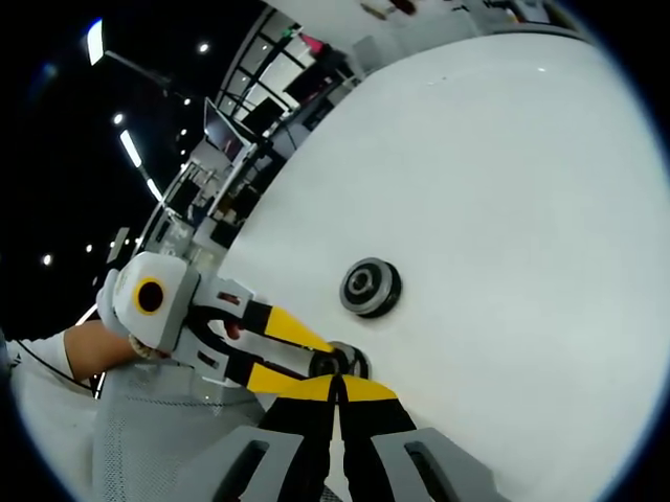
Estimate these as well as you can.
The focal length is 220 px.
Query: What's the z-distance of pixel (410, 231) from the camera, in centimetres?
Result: ~17.0 centimetres
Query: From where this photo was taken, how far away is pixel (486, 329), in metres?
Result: ~0.098 metres
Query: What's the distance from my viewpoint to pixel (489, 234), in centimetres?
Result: ~12.2 centimetres
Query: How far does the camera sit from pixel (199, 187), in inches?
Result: ~116.1 inches
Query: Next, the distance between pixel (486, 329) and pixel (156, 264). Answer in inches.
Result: ~8.7 inches
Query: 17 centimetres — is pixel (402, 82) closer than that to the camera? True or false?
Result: false
